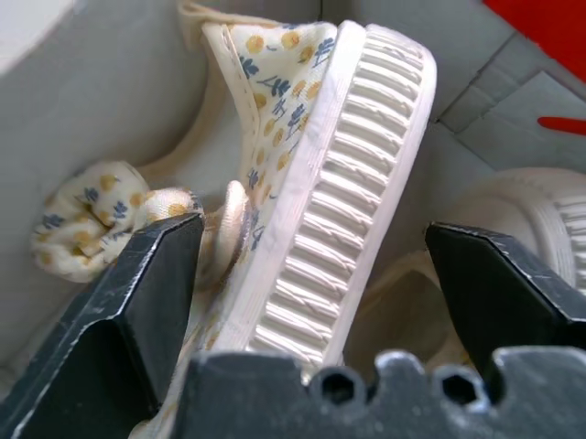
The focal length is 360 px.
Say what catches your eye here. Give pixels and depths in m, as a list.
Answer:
- shoe (321, 182): 0.078 m

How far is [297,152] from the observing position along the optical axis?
79 millimetres

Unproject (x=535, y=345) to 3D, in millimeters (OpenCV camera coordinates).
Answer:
(43, 22, 63)

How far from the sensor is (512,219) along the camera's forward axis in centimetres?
10.3

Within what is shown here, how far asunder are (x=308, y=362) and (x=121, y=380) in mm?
35

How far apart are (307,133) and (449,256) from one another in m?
0.047

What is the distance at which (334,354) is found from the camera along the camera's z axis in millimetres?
74

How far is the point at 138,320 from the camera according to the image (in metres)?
0.060

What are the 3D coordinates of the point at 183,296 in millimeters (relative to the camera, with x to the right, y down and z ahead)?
(-25, 18, 85)

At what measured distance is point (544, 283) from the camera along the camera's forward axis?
6.4 centimetres

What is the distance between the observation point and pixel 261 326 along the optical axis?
2.88 inches

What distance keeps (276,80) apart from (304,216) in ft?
0.161

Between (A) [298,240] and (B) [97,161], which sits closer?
(A) [298,240]

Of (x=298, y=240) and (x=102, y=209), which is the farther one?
(x=102, y=209)

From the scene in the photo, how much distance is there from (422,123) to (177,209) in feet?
0.235

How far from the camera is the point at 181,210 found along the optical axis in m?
0.108

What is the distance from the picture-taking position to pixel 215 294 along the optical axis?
9.5 centimetres

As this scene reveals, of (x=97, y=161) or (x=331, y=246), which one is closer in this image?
(x=331, y=246)
